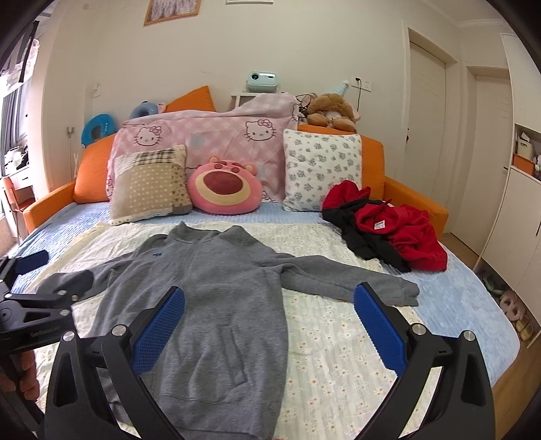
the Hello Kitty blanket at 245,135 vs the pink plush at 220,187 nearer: pink plush
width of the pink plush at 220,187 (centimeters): 34.6
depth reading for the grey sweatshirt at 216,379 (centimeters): 26.1
